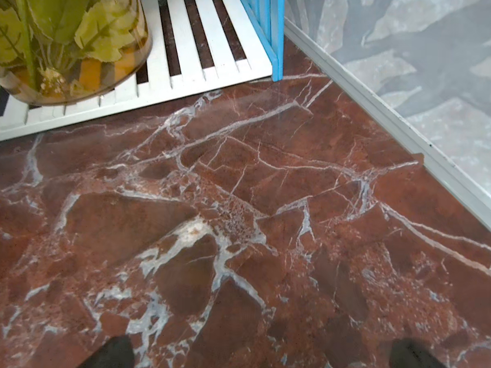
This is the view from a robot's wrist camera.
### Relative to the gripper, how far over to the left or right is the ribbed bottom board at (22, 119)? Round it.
Left 8 in.

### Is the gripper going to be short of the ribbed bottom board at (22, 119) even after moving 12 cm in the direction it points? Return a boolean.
True

